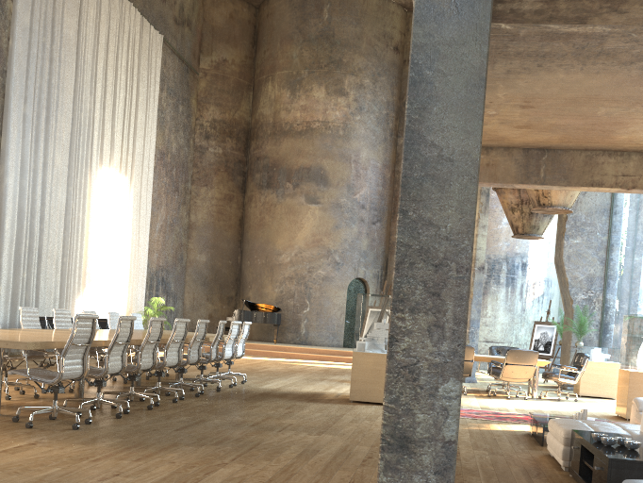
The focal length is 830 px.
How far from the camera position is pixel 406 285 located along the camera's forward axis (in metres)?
4.83

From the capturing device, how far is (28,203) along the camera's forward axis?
16.5 metres

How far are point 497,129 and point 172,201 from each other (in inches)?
619

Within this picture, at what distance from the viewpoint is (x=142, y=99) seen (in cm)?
2250

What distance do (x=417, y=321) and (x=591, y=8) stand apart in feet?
8.07

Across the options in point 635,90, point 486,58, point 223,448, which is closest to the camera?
point 486,58

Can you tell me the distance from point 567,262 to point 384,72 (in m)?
11.4

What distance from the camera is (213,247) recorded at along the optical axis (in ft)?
90.7

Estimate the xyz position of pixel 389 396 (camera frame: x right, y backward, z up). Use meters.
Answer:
(0.40, -4.77, -0.90)

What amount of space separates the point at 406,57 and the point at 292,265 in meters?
8.07

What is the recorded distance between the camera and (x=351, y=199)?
26.7 metres

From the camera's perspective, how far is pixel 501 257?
83.9ft

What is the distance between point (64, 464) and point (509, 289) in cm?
2138

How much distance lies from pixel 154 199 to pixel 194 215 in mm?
3444

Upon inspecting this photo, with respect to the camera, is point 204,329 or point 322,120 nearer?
point 204,329

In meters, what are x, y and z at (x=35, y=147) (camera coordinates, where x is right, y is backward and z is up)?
(-5.73, -16.88, 1.85)

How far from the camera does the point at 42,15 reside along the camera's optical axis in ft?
56.2

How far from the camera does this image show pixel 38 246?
17.0 m

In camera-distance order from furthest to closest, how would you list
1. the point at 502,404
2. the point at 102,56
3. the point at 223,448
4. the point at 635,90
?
the point at 102,56
the point at 502,404
the point at 635,90
the point at 223,448

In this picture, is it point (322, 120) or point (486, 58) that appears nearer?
point (486, 58)

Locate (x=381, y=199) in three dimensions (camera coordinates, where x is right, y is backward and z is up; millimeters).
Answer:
(1947, -27477, 1332)

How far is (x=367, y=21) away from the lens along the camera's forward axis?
27.3 meters

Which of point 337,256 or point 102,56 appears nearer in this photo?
point 102,56
